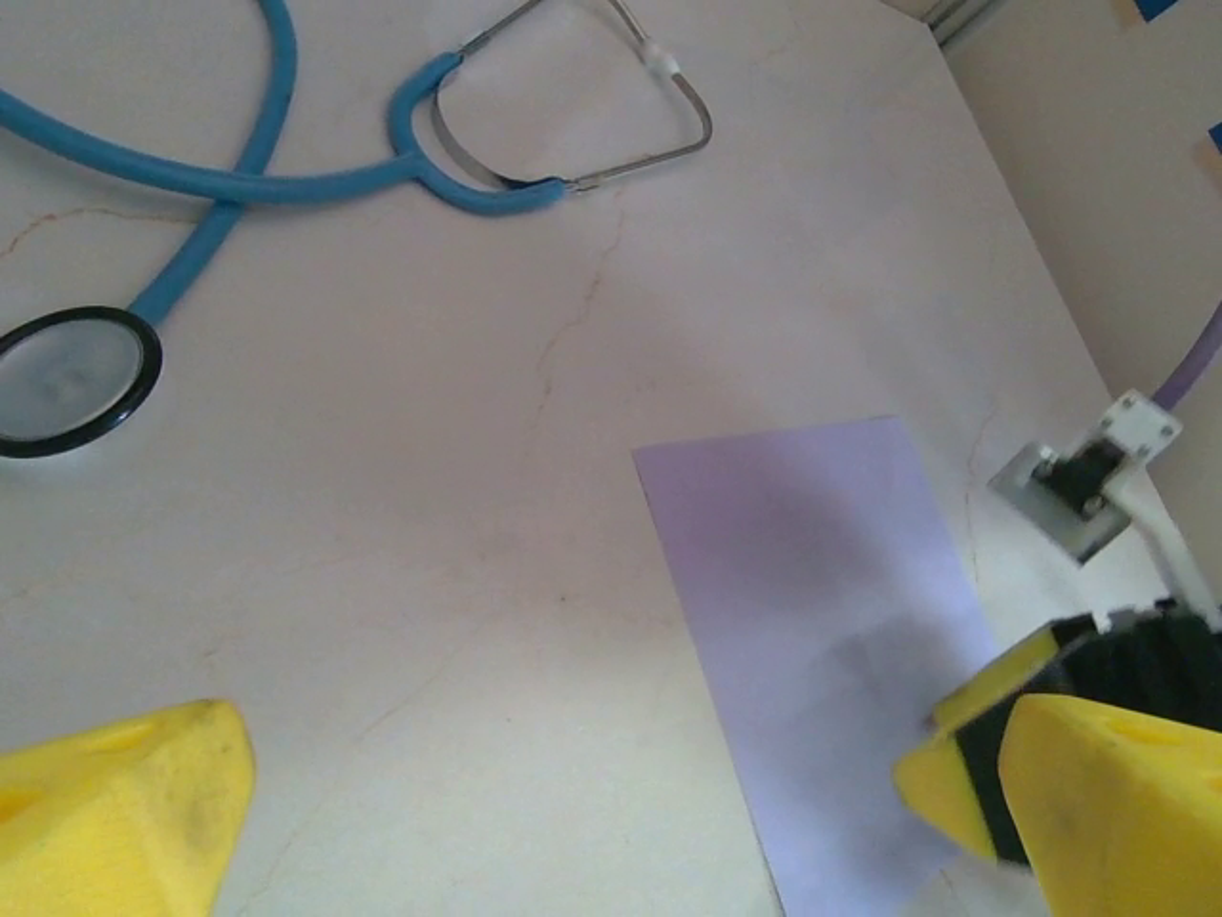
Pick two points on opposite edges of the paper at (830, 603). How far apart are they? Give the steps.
Physical size ~ 19.7 cm
Endpoints: (773, 431), (922, 883)
Size in the image = sqrt((922 - 773)**2 + (883 - 431)**2) = 476 px
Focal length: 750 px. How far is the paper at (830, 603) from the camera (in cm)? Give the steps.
Depth = focal length * physical size / size in the image = 750 * 19.7 / 476 = 31.0 cm
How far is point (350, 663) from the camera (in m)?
0.21
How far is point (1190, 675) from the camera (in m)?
0.20
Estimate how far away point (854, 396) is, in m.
0.40
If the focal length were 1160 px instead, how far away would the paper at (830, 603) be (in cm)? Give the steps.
Depth = focal length * physical size / size in the image = 1160 * 19.7 / 476 = 48.0 cm
